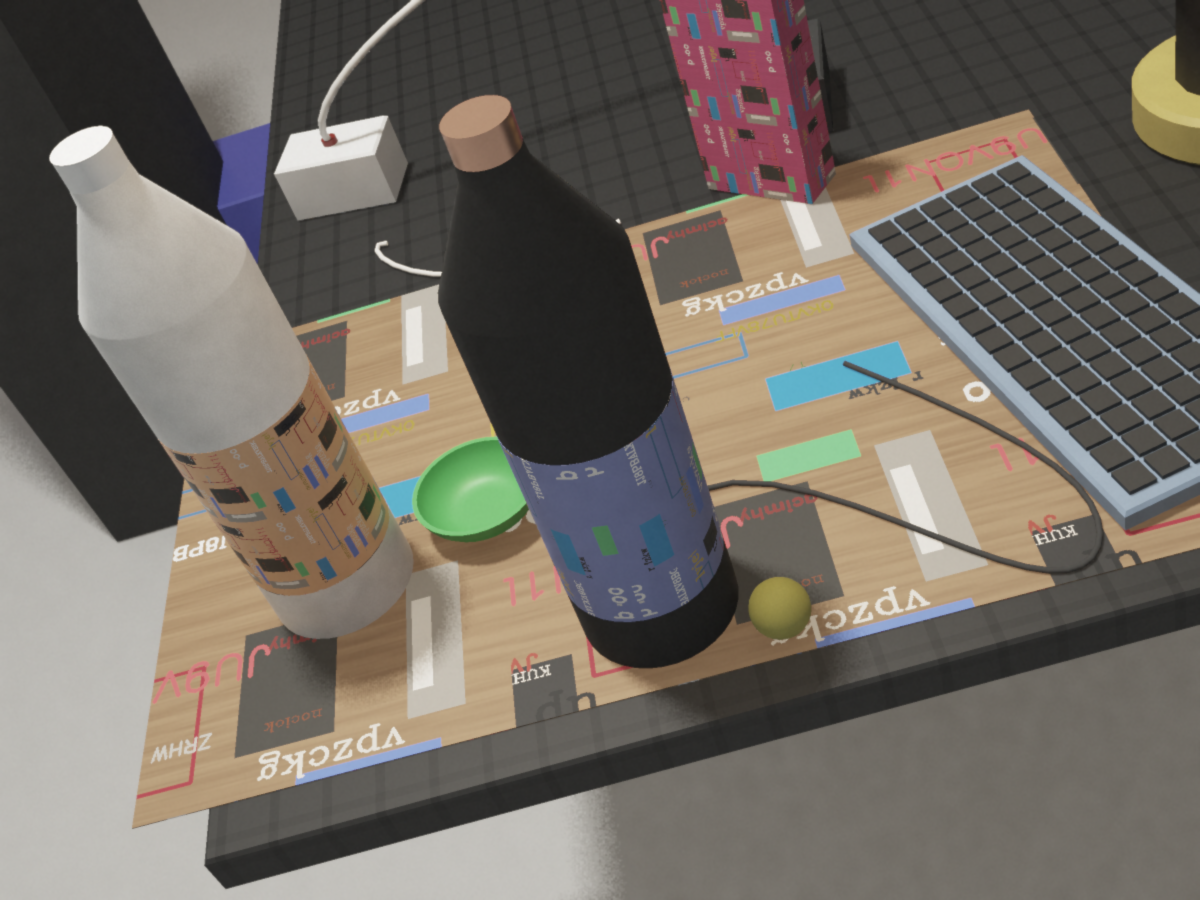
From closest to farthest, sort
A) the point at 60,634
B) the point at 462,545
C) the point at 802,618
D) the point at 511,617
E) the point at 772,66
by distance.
1. the point at 802,618
2. the point at 511,617
3. the point at 462,545
4. the point at 772,66
5. the point at 60,634

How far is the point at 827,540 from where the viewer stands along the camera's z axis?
0.78 meters

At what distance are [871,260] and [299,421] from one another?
393 mm

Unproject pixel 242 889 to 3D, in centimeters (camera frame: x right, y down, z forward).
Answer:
(-43.8, 53.8, 174.3)

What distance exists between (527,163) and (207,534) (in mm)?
442

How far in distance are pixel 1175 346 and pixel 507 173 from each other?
0.42 m

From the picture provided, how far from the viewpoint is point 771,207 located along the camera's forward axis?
100.5cm

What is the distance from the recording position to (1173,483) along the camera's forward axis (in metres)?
0.72

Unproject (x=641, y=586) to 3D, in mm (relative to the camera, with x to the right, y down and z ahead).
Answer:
(20, 67, 700)

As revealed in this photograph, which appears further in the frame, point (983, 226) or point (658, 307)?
point (658, 307)

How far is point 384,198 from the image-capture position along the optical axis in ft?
3.75

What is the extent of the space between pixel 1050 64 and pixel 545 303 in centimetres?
61.4

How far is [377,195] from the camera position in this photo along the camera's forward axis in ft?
3.75

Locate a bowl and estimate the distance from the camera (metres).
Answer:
[469,493], 0.873 metres

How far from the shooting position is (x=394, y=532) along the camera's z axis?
0.83 m

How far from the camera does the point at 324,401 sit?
758 millimetres

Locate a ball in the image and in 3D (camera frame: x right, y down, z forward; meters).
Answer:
(779, 608), at (0.090, 0.080, 0.714)

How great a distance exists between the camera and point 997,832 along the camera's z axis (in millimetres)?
1532

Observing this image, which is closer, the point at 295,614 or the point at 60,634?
the point at 295,614
